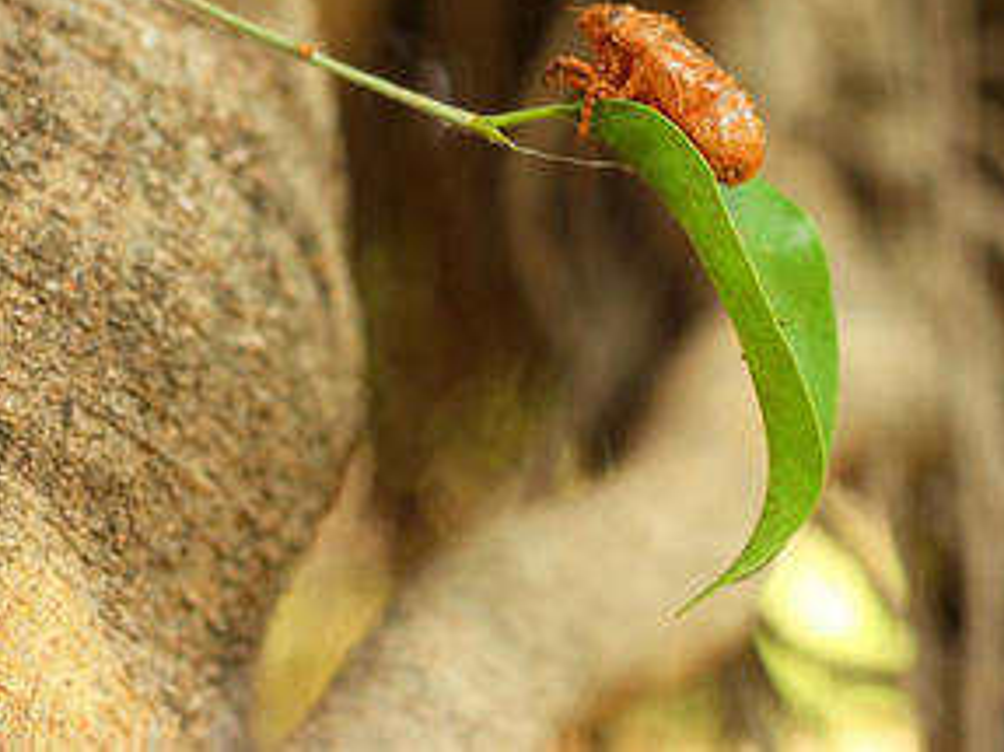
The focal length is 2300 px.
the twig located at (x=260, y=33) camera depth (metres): 0.22
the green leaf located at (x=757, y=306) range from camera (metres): 0.21
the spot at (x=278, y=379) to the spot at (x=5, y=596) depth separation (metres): 0.03
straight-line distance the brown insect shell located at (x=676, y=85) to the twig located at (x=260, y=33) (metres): 0.04
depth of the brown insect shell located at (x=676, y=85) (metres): 0.22
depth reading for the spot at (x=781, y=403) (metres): 0.21
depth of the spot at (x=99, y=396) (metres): 0.24
